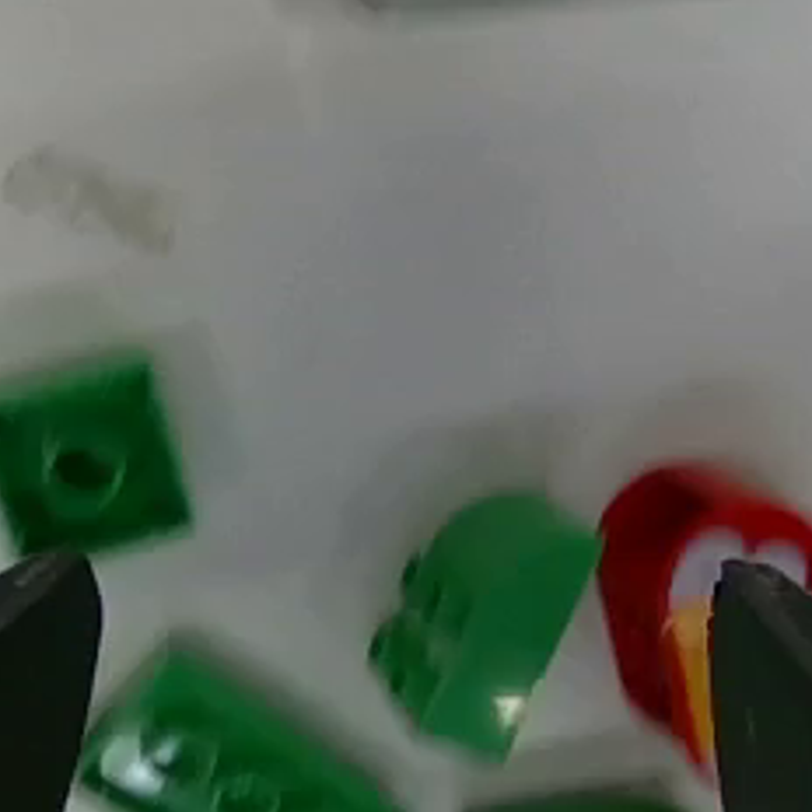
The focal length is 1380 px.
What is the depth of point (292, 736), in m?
0.266
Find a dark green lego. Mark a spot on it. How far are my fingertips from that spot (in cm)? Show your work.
Where the fingertips would meet: at (377, 593), depth ≈ 14.9 cm
Dark green lego: at (491, 593), depth ≈ 24.8 cm
Forward = object depth − fingertip depth = 24.8 − 14.9 = 9.9 cm
Right of the fingertips ≈ 1.6 cm
Down from the fingertips ≈ 1.1 cm
Total distance = √(forward² + right² + down²) = √(9.9² + 1.6² + 1.1²) = 10.1 cm
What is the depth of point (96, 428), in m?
0.231
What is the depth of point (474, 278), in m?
0.265
